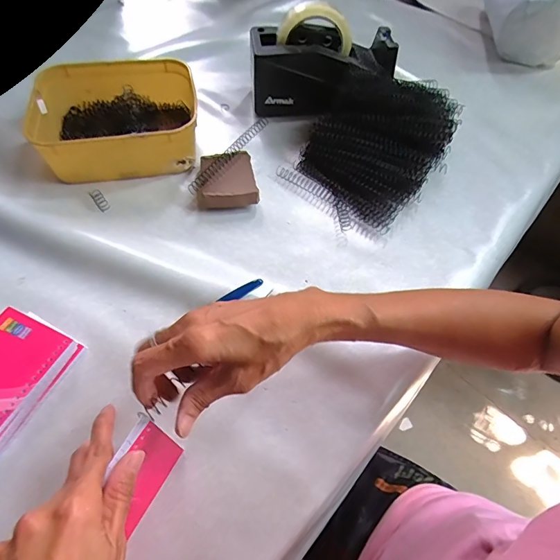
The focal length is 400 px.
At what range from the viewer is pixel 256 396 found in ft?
1.208

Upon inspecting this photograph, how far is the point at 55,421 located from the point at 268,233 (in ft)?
0.936

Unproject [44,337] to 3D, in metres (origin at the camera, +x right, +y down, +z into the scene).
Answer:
(-0.219, 0.053, 0.372)

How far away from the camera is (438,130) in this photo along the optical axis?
20.38 inches

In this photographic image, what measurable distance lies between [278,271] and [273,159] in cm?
19.1

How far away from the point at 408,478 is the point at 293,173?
0.399 meters

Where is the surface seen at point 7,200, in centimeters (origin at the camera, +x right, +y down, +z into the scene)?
(-32.7, -9.6, 48.1)

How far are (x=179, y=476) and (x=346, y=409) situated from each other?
0.501ft

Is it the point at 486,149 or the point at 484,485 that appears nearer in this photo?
the point at 486,149

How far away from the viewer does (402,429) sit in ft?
3.894

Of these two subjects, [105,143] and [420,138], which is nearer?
[105,143]

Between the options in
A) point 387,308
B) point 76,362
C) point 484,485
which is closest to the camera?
point 387,308

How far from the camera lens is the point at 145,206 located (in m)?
0.494

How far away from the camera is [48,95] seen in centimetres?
53.2

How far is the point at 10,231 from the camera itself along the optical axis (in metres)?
0.454

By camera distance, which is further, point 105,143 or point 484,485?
point 484,485

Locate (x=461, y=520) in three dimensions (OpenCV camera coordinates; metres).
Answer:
(0.164, 0.217, 0.362)

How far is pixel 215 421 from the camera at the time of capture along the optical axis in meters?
0.353

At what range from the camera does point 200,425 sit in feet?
1.157

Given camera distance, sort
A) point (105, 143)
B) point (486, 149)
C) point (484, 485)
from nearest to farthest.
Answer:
point (105, 143) → point (486, 149) → point (484, 485)

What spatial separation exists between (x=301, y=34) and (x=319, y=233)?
0.289 meters

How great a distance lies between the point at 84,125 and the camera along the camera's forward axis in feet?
1.826
